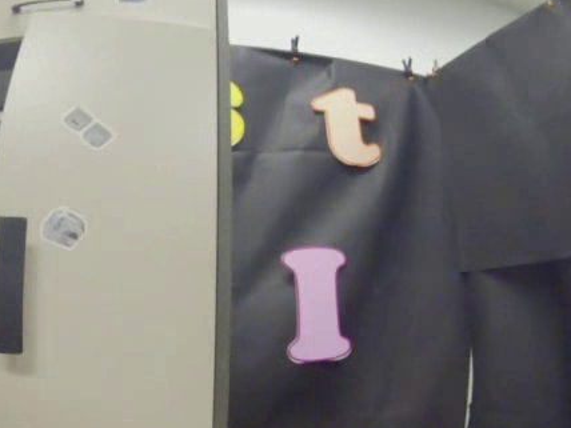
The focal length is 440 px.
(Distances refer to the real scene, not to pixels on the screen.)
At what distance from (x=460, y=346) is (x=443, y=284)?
0.200 m

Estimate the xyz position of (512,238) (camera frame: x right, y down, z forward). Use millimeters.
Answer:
(588, 37, 983)

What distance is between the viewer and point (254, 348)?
101.8 cm

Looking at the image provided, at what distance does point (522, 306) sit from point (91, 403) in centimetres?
98.2

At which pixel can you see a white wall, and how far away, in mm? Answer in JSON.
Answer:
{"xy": [360, 10], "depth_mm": 1583}

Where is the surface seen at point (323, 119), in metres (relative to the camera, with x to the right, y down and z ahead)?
(0.127, -0.334, 1.297)

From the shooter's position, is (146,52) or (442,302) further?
(442,302)

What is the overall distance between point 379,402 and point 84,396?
2.833ft

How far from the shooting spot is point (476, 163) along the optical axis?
1.134 metres

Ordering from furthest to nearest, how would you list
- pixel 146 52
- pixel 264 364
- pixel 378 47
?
pixel 378 47, pixel 264 364, pixel 146 52

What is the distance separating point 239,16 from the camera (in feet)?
4.711

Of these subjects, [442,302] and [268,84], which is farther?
[268,84]

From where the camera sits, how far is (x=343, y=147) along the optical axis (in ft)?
4.133

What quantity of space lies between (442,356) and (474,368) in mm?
107

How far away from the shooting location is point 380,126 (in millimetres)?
1312

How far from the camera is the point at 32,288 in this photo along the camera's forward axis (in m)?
0.378

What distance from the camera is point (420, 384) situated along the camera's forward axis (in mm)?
1038

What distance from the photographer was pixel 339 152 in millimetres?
1251
